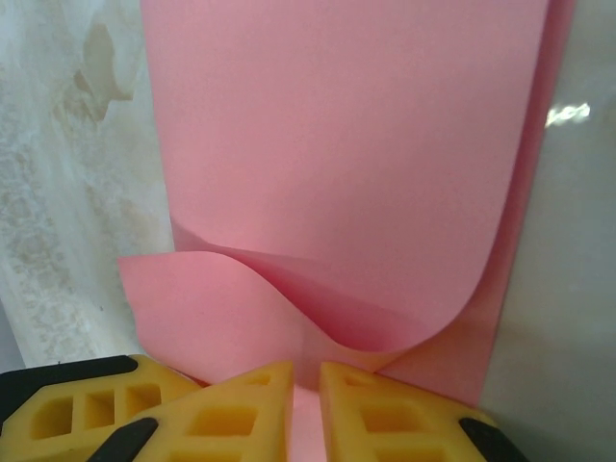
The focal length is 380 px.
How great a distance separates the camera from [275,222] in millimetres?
85

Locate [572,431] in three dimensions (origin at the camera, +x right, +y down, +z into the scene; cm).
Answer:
(4.0, 2.9, 5.6)

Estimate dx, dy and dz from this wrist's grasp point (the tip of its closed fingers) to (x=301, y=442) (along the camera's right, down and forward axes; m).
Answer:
(-0.002, 0.019, 0.005)

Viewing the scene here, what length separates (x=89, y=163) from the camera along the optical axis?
6.11 inches

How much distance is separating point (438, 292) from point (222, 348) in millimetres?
69

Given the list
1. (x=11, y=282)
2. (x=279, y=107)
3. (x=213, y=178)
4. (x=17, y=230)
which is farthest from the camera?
(x=11, y=282)

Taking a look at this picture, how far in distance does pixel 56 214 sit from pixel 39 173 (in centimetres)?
2.4

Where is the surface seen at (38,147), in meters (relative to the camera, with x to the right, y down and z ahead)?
(-0.142, -0.046, 0.197)

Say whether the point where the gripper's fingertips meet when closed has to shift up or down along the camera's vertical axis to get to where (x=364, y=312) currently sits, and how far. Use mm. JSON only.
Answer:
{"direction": "up", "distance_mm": 20}

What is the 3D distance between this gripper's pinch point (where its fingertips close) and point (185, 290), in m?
0.047

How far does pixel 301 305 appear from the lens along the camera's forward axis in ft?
0.284

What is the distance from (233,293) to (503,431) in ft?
0.219

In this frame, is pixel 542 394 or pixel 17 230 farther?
pixel 17 230

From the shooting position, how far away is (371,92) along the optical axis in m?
0.062

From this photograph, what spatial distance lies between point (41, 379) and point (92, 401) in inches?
0.72

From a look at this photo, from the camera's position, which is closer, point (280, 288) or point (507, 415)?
point (507, 415)

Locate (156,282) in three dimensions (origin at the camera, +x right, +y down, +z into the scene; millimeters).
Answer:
(-50, 15, 124)

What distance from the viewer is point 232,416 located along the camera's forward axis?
71 mm

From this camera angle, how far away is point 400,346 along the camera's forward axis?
7.2cm

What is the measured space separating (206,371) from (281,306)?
1.79 inches

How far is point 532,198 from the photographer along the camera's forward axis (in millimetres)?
51

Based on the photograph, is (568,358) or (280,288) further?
(280,288)

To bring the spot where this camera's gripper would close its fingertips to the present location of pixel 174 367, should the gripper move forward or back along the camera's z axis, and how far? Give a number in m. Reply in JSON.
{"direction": "forward", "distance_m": 0.037}

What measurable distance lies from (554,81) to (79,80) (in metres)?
0.154

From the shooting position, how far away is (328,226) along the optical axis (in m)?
0.076

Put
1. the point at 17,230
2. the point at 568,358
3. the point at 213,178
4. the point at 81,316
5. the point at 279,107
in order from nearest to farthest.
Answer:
the point at 568,358 < the point at 279,107 < the point at 213,178 < the point at 81,316 < the point at 17,230

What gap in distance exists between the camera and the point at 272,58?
0.073 metres
